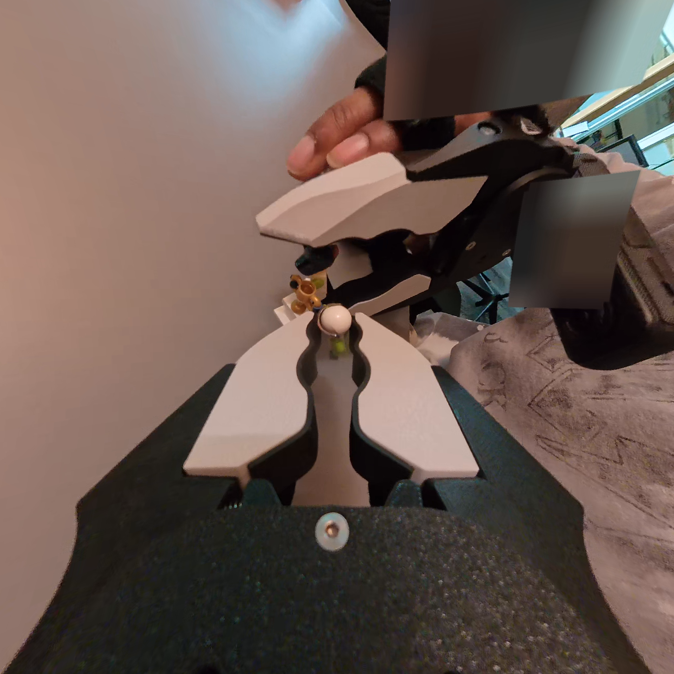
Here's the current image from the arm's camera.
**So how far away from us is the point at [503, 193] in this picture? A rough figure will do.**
Approximately 12 cm.

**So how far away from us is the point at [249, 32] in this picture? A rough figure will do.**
Approximately 26 cm.

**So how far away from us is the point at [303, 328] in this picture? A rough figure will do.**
Approximately 11 cm.

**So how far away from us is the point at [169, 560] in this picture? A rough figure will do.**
Approximately 5 cm.

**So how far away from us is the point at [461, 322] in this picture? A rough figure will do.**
Approximately 41 cm.

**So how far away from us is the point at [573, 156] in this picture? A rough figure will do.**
Approximately 13 cm.

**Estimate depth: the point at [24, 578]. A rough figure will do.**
Close to 11 cm.

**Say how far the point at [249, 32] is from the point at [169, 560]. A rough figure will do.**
I get 39 cm.

